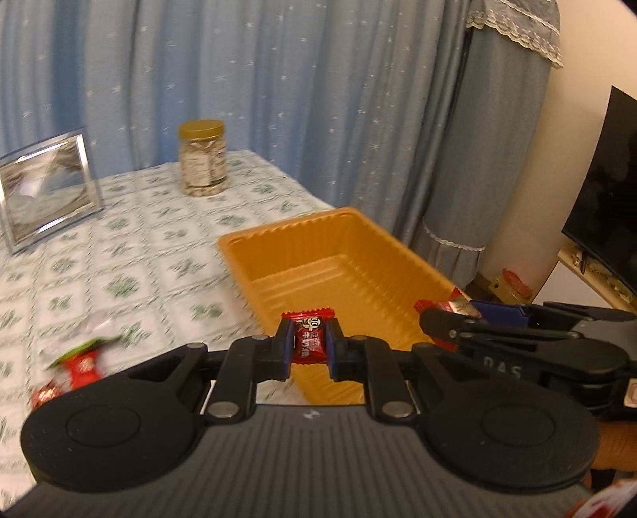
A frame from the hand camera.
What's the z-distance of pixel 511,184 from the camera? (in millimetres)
The depth is 1097 millimetres.
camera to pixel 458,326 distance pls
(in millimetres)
Looks like 161 millimetres.
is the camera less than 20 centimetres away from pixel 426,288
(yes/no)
no
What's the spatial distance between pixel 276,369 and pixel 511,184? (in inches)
About 55 inches.
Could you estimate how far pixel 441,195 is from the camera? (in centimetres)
Estimated at 126 centimetres.
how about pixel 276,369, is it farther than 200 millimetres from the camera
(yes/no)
no
